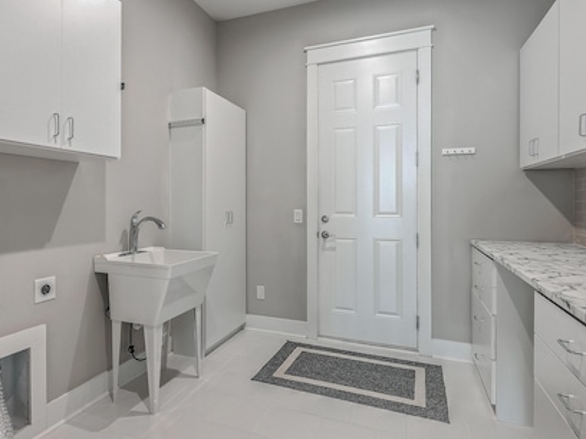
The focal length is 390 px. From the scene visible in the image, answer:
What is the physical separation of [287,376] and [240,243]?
4.13ft

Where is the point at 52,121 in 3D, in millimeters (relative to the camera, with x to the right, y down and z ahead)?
(-1080, -441, 1576)

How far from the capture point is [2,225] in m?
1.62

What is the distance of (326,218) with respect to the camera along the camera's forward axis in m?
3.42

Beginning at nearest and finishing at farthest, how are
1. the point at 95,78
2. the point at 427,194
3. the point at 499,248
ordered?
the point at 95,78 → the point at 499,248 → the point at 427,194

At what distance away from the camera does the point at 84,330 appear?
212cm

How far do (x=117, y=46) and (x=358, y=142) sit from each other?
2.02 metres

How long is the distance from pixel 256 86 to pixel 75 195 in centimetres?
211

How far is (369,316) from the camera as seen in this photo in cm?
336

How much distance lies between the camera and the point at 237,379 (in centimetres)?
261

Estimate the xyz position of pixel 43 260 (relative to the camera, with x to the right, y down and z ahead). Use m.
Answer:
(-1.30, 0.22, 1.85)

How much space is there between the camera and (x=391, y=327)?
331 centimetres

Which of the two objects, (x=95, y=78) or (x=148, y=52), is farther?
(x=148, y=52)

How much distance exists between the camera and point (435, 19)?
3168mm

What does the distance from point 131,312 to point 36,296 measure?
0.51 meters

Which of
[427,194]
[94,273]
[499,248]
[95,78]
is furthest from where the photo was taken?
[427,194]

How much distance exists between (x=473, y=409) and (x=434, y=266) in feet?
3.57

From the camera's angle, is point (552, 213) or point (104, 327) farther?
point (552, 213)

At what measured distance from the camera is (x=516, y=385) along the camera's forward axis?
230cm

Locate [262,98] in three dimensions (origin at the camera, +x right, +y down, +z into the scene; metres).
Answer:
(-0.31, -1.13, 3.58)

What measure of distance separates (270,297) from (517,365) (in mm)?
1918

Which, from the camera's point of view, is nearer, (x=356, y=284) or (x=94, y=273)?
(x=94, y=273)

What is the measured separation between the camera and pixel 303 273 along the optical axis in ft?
11.6
